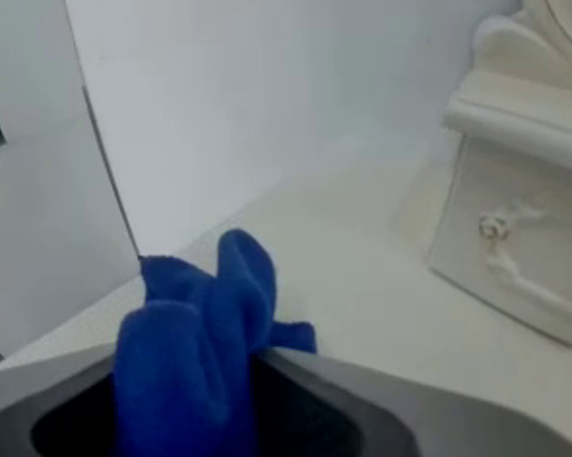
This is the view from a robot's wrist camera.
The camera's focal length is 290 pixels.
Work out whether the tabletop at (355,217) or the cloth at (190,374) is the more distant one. That would be the tabletop.
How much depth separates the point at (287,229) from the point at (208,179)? Estimated 28.8 centimeters.
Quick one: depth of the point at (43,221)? Approximately 61.9 centimeters.
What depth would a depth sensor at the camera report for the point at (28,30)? Roughly 40.9 centimeters from the viewpoint.
